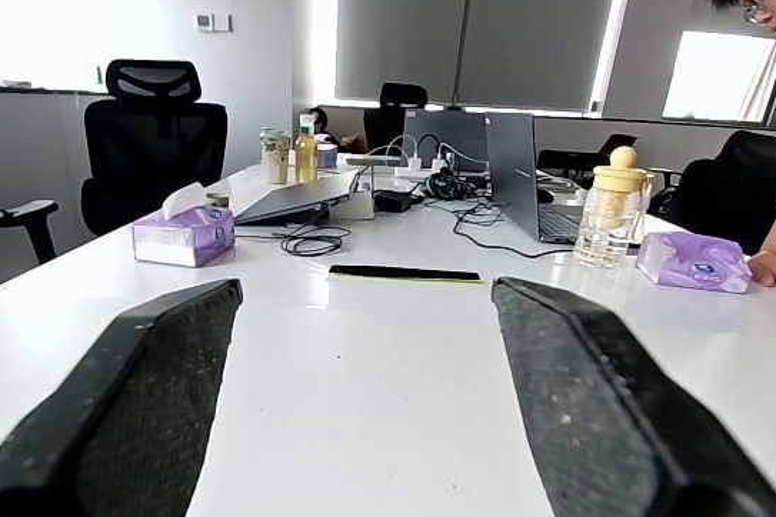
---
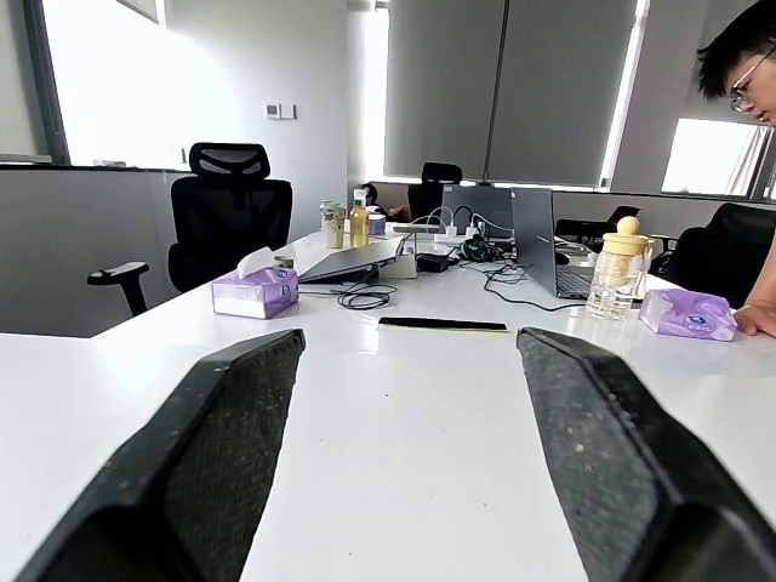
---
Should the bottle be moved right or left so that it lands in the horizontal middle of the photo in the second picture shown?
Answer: left
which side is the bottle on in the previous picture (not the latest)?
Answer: right
